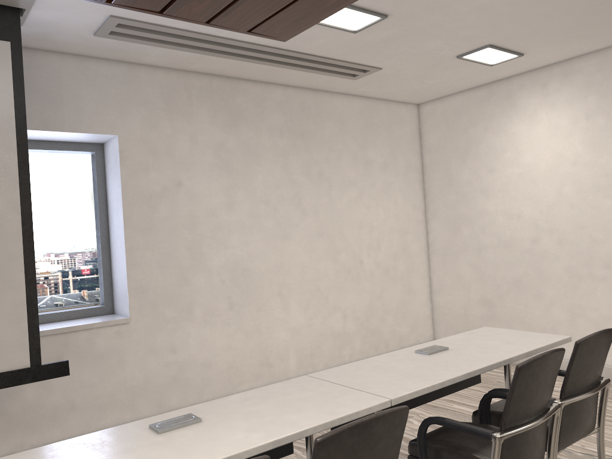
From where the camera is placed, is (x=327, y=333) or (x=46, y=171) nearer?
(x=46, y=171)

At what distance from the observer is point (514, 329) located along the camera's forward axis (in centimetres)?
545

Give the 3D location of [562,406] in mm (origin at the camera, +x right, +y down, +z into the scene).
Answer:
(1159, 796, 2392)

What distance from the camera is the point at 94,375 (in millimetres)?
3942

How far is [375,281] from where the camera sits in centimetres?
575

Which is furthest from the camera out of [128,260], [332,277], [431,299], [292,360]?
[431,299]

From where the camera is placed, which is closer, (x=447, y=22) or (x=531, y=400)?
(x=531, y=400)

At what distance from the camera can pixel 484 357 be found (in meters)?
2.74

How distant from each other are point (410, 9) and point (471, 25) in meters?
0.63

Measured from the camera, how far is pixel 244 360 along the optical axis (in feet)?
15.5

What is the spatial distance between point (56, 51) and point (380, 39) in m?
2.40

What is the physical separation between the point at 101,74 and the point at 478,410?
11.5 feet

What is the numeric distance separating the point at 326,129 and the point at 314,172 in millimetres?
482

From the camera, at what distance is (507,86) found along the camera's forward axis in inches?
212

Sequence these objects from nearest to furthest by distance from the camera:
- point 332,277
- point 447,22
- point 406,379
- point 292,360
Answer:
point 406,379
point 447,22
point 292,360
point 332,277

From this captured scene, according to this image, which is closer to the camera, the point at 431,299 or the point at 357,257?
the point at 357,257

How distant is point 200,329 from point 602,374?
3.59 m

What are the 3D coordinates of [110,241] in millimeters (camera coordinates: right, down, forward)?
(-1617, 100, 4391)

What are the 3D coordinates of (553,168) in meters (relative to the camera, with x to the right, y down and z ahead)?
(2.36, -0.58, 5.05)

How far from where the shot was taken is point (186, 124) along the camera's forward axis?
4486 mm

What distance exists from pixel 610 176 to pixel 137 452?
4497 millimetres

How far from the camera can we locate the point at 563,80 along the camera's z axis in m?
4.94

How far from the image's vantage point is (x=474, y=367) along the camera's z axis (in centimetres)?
255
